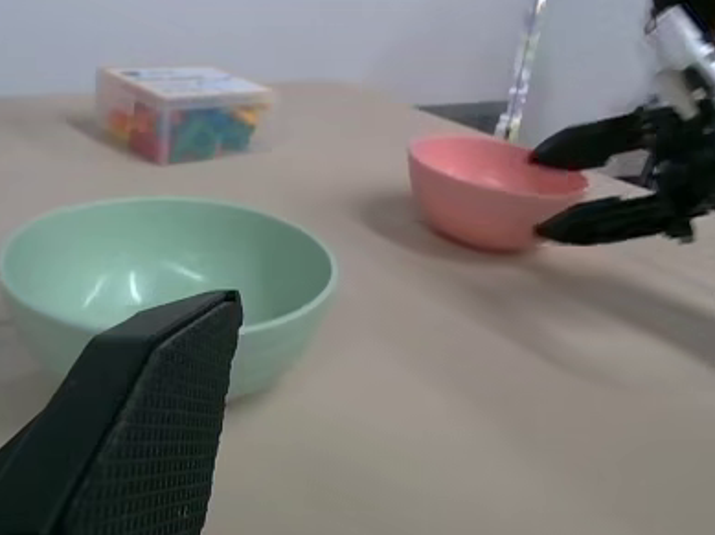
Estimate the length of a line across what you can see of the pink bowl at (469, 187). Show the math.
Actual span ≈ 9.8 cm
Edge pixels: (411, 168), (552, 215)
Span in pixels = √((552 - 411)² + (215 - 168)²) = 149 px
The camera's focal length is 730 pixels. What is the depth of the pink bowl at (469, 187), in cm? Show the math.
Depth = focal length × actual span / span in pixels = 730 × 9.8 / 149 = 48.0 cm
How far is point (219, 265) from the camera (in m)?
0.364
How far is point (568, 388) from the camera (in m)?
0.357
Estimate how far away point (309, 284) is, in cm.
32.5
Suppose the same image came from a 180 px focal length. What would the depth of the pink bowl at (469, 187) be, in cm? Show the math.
Depth = focal length × actual span / span in pixels = 180 × 9.8 / 149 = 11.8 cm
